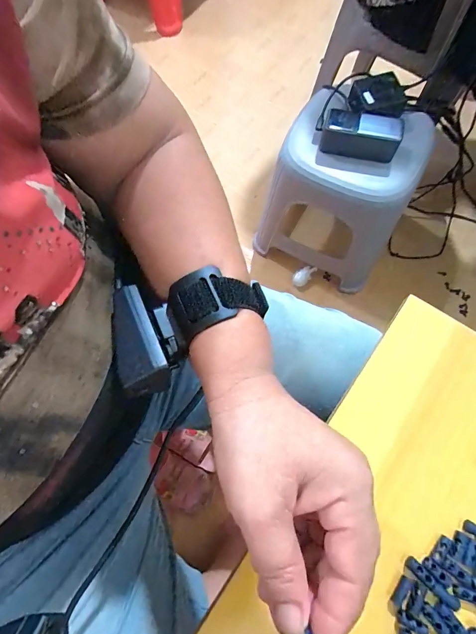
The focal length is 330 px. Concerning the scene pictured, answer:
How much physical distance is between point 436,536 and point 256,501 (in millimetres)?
172

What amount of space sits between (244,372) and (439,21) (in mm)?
879

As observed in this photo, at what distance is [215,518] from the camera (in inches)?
26.14

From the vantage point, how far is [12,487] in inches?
7.07

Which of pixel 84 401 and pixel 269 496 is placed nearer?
pixel 269 496

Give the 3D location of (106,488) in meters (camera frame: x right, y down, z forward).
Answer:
(-0.120, 0.157, 0.302)

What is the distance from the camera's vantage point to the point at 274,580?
0.146 metres

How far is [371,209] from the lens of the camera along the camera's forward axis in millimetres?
629

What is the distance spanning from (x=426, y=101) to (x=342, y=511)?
80.6 cm

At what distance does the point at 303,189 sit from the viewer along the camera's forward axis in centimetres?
64.8

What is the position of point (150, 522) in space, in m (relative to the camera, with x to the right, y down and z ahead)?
(-0.095, 0.222, 0.357)

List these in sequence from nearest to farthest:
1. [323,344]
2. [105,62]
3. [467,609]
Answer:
[105,62]
[467,609]
[323,344]

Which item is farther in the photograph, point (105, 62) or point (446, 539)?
point (446, 539)

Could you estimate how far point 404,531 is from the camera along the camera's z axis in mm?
234

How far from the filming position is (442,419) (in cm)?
26.4

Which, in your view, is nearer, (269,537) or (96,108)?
(269,537)

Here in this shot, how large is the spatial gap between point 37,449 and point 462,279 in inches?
35.82

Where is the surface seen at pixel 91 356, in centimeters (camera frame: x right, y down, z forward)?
(-9.1, 2.4, 20.5)

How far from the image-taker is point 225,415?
0.556 ft

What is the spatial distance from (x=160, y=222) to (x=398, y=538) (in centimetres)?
27.0

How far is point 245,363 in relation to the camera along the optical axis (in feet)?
0.591

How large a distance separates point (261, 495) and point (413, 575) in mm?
166

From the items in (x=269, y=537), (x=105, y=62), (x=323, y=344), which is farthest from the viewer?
(x=323, y=344)
